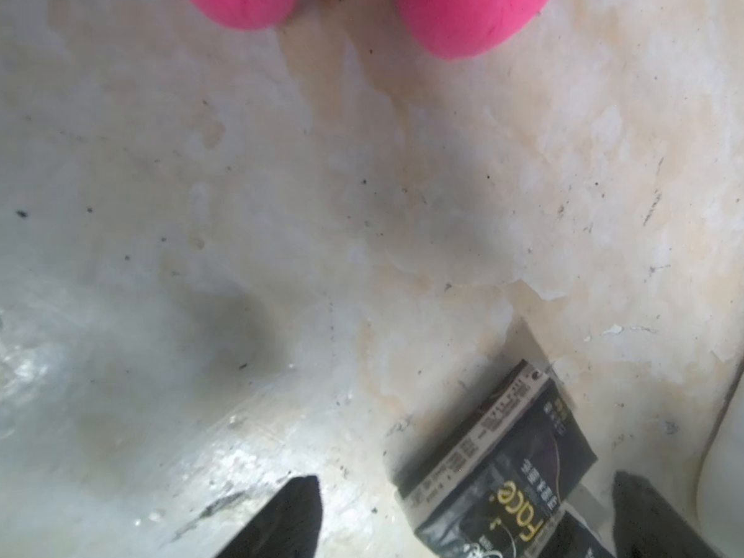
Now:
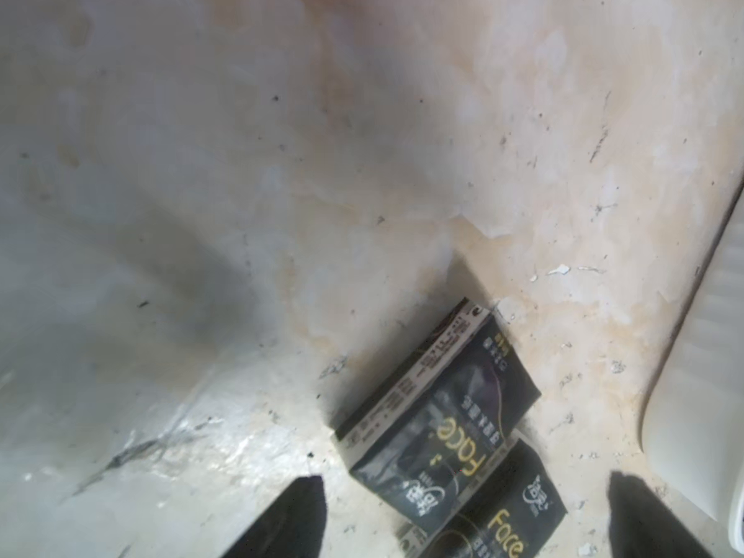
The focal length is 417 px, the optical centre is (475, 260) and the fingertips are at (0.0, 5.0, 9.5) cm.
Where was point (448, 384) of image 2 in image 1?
[509, 448]
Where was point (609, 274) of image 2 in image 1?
[662, 333]
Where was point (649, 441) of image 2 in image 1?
[704, 507]
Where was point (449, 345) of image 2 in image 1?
[510, 408]
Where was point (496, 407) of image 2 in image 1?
[554, 472]
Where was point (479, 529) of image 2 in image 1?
out of view
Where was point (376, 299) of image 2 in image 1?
[441, 360]
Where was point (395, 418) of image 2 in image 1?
[458, 480]
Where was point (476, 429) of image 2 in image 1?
[535, 493]
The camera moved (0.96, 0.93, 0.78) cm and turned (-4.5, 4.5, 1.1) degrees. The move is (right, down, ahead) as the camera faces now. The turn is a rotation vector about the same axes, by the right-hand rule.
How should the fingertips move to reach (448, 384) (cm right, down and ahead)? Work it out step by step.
Match in image 1: (509, 448)
Lens distortion: small
Without the rotation = (509, 448) rotated by (4.5, -4.5, -1.1) degrees = (479, 409)
Parallax in x = 479 − 448 = 31 px
Pixels from centre = 479 − 475 = 4 px
Depth = (focal length × move right − pixels from centre × move ahead) ÷ parallax = (417 × 0.96 − 4 × 0.78) ÷ 31 = (400.32 − 3.12) ÷ 31 = 397.2 ÷ 31 = 12.8 cm
Right of the camera ≈ -0.8 cm
Down from the camera ≈ 3.6 cm
Offset = (right, down, depth) − fingertips = (-0.8, 3.6, 12.8) − (0.0, 5.0, 9.5) = (-0.8, -1.4, 3.3) cm
If I closed now, would that point be between the fingertips? no
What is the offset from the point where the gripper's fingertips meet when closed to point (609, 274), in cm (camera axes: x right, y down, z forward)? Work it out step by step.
Match in image 1: (662, 333)
Lens distortion: small, but non-square pixels can throw off triangulation
Depth ≈ 20.8 cm
Right of the camera = (x − centre x) × depth ÷ focal length = (609 − 475) × 20.8 ÷ 417 = 6.7 cm
Down from the camera = (y − centre y) × depth ÷ focal length = (274 − 260) × 20.8 ÷ 417 = 0.7 cm
Offset = (right, down, depth) − fingertips = (6.7, 0.7, 20.8) − (0.0, 5.0, 9.5) = (6.7, -4.3, 11.3) cm
If I closed now, would that point be between the fingertips? no
